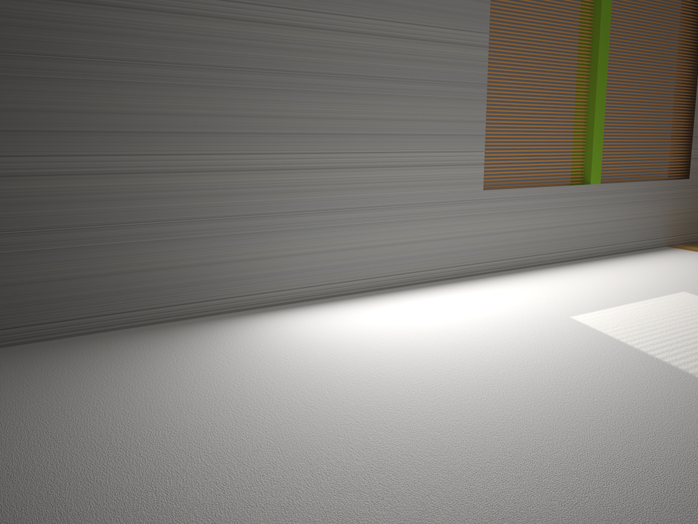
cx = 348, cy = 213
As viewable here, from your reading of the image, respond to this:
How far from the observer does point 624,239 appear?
5625 mm

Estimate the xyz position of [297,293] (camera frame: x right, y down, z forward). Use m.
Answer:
(-0.33, 0.51, 3.89)

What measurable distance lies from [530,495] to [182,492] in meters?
1.06

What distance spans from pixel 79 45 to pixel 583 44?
4.11 meters

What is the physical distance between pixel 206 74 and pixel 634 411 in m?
2.71

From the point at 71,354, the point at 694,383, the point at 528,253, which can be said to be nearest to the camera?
the point at 694,383

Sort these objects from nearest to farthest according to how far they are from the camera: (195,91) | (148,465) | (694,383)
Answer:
(148,465), (694,383), (195,91)

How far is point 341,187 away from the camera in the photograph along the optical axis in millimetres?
3971

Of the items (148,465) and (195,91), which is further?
(195,91)

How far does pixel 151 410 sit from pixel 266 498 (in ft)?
2.55

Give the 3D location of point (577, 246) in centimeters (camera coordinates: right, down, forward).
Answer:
(201, 29, 529)

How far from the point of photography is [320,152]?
12.7 feet

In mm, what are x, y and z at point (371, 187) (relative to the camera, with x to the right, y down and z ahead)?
(155, -180, 4095)

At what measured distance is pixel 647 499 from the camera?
182 cm

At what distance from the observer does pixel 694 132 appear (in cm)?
602

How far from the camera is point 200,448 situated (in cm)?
209

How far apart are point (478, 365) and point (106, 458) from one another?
1.67 m

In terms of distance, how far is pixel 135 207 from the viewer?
10.8 ft

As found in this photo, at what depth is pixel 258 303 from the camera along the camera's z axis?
3.76 meters

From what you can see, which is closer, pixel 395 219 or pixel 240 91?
pixel 240 91

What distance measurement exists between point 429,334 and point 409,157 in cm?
140

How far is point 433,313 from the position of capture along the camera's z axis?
145 inches

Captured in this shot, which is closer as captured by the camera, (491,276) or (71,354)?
(71,354)
